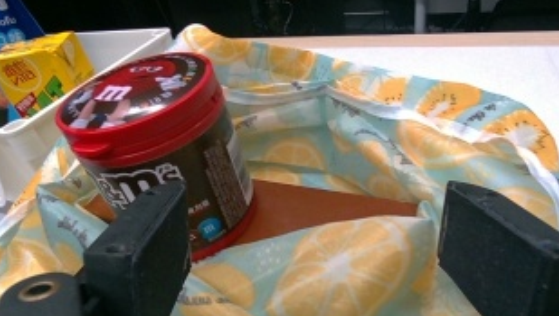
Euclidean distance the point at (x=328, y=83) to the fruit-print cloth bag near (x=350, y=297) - 6.5 inches
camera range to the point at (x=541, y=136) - 6.4 inches
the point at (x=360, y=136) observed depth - 8.8 inches
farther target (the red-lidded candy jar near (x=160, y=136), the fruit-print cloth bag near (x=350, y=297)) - the red-lidded candy jar
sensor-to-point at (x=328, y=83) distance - 10.1 inches
